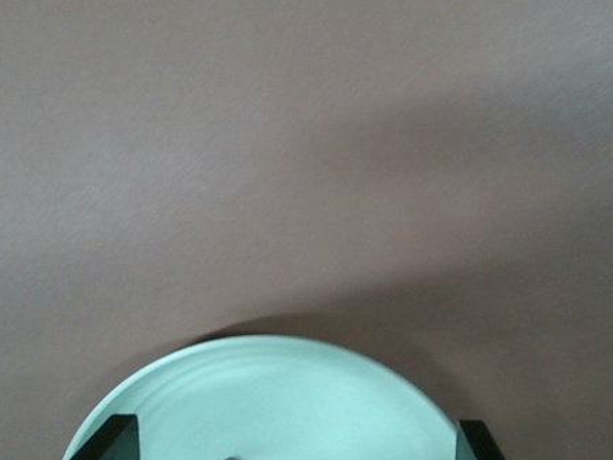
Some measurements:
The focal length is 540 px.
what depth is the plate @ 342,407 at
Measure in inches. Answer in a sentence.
The camera sees the plate @ 342,407 at a depth of 9.8 inches.

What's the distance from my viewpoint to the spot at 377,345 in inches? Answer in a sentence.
The estimated depth of the spot at 377,345 from the camera is 9.9 inches.

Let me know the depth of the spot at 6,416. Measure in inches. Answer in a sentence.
The range from the camera to the spot at 6,416 is 10.4 inches.

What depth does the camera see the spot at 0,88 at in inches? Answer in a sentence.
Seen from the camera, the spot at 0,88 lies at a depth of 9.6 inches.

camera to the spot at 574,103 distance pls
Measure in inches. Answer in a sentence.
The camera is separated from the spot at 574,103 by 9.1 inches.

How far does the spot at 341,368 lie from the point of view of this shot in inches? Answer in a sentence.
The spot at 341,368 lies at roughly 9.4 inches from the camera.

